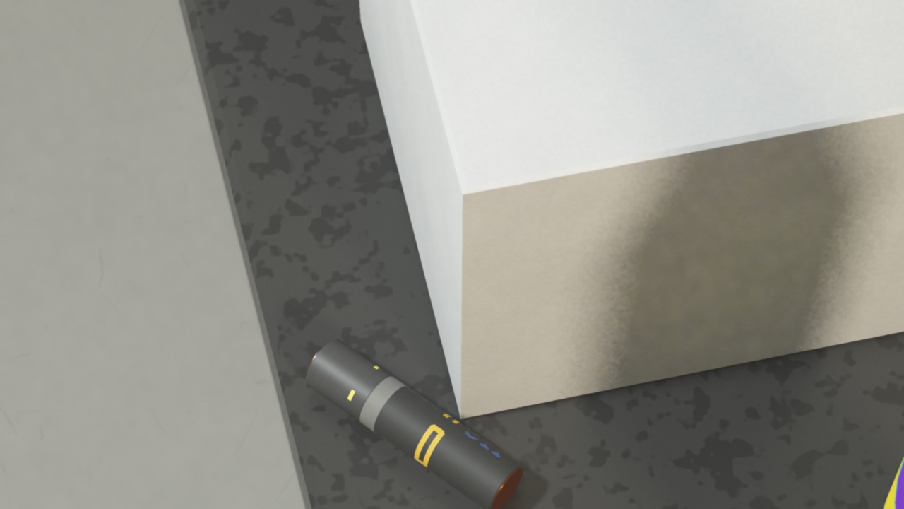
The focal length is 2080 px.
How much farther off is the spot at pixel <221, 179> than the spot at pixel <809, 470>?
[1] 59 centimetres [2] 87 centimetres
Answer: [2] 87 centimetres
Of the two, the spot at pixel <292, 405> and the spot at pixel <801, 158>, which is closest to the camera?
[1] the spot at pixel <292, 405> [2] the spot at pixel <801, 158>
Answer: [2] the spot at pixel <801, 158>
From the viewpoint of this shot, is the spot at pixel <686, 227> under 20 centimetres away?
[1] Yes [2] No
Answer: [2] No
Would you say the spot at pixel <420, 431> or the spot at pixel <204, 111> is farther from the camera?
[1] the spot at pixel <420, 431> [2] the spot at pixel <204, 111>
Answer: [2] the spot at pixel <204, 111>
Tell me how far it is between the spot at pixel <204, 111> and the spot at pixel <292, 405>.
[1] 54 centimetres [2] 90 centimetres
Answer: [2] 90 centimetres
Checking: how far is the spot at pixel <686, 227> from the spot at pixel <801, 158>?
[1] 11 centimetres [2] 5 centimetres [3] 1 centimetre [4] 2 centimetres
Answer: [4] 2 centimetres
